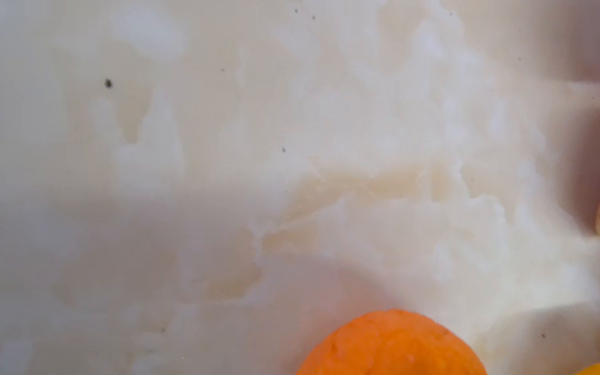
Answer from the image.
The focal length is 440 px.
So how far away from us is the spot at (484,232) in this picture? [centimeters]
13.0 cm.
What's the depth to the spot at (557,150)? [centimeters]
13.7 cm.
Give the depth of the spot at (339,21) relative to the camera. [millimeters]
129 mm.
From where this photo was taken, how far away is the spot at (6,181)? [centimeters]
11.4 cm.
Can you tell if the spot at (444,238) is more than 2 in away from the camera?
Yes.
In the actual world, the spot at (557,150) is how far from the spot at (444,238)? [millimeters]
52 mm.
